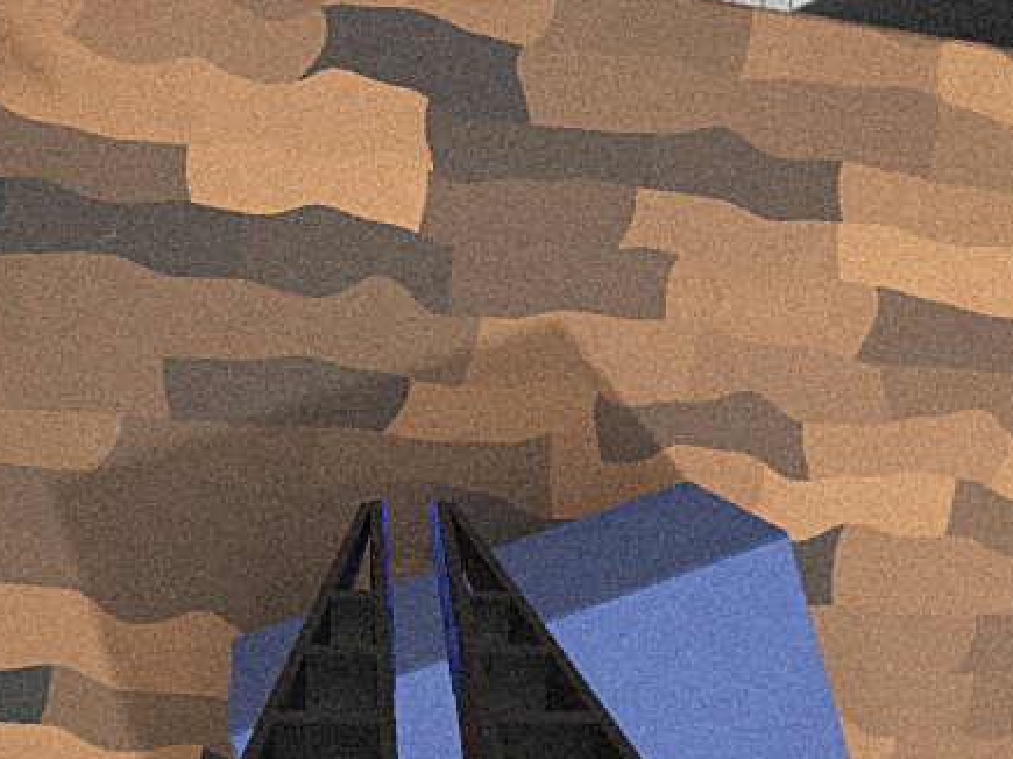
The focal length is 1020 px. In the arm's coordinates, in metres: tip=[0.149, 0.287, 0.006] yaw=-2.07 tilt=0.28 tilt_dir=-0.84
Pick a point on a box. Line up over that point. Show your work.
Box: at (657, 655)
Where the gripper would land: (352, 422)
Gap right in the picture ≈ 0.061 m
Gap up in the picture ≈ -0.041 m
Picture right, in the arm's axes = (cos(yaw), sin(yaw)) = (cos(-2.07), sin(-2.07)) = (-0.479, -0.878)
Picture up, in the arm's axes = (-sin(yaw), cos(yaw)) = (0.878, -0.479)
Move = gap right * picture right + gap up * picture up = 0.061 * (-0.479, -0.878) + (-0.041) * (0.878, -0.479) = (-0.065, -0.034) m
Goal = tip + move = (0.149, 0.287) + (-0.065, -0.034) = (0.084, 0.253) m
Length of the move = sqrt((-0.065)^2 + (-0.034)^2) = 0.073 m
Lined up before the move (within 0.02 m)? 0.073 >= 0.02, so no
